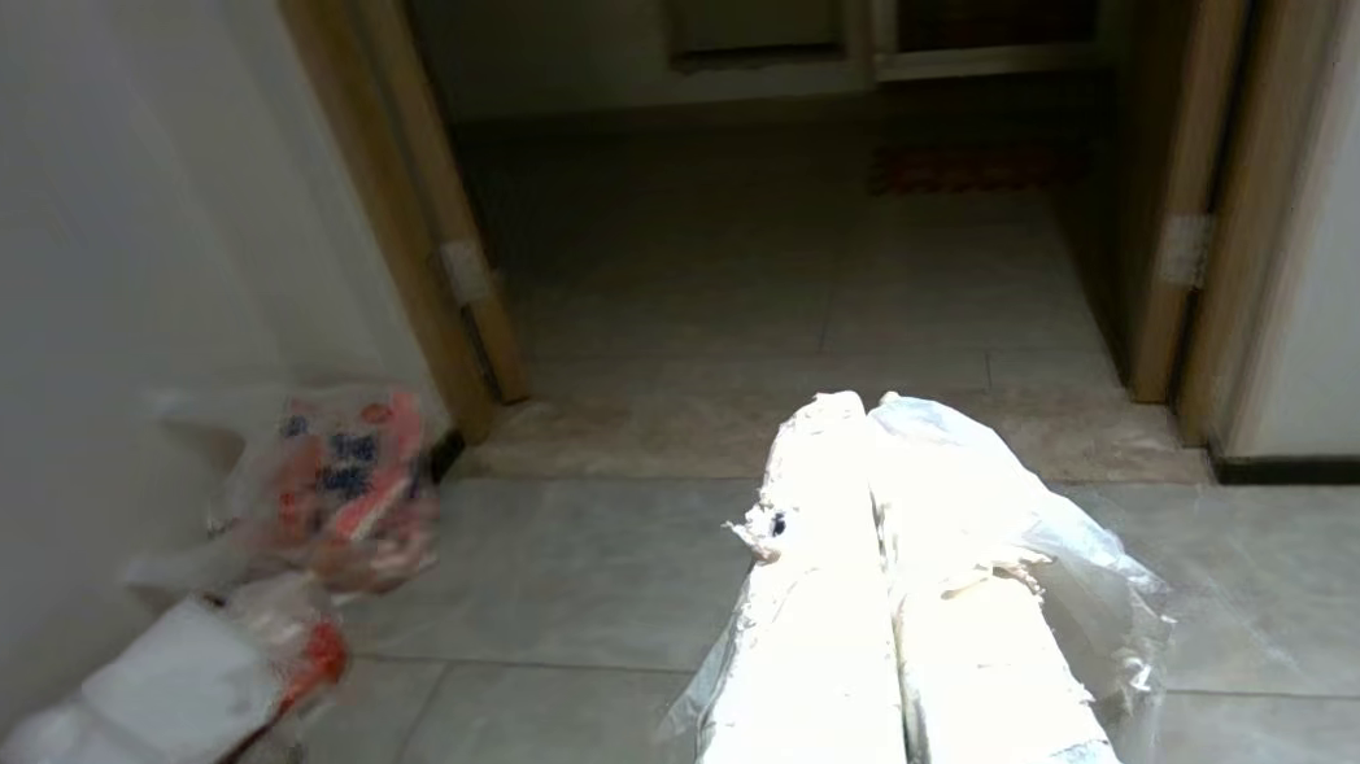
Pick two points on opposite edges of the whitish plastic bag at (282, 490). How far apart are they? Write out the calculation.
True size ≈ 23.9 cm
Opposite edges: (282, 387), (282, 568)
Apparent size = 568 − 387 = 181 px
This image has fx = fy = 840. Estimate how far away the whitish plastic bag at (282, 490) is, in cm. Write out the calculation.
Distance from the camera = focal length × true size ÷ apparent size = 840 × 23.9 ÷ 181 = 110.9 cm
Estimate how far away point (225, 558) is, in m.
1.04
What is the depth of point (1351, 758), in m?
0.82
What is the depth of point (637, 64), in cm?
267.9
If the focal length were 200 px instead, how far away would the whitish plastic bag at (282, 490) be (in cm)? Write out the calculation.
Distance from the camera = focal length × true size ÷ apparent size = 200 × 23.9 ÷ 181 = 26.4 cm
